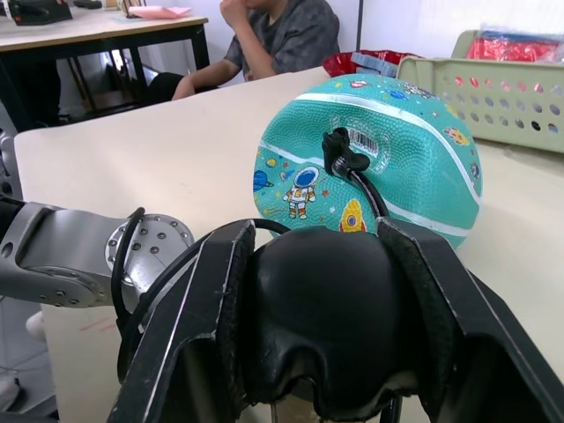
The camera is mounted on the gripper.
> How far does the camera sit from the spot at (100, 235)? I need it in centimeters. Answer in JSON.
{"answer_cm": 23.0}
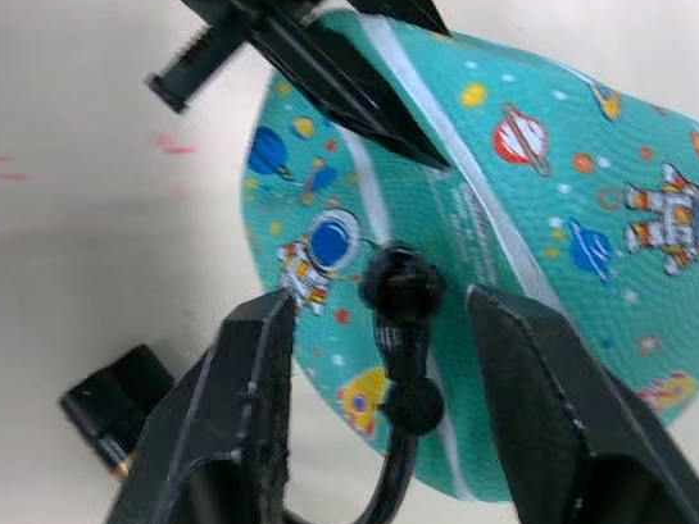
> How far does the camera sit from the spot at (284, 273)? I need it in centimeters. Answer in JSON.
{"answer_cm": 18.2}
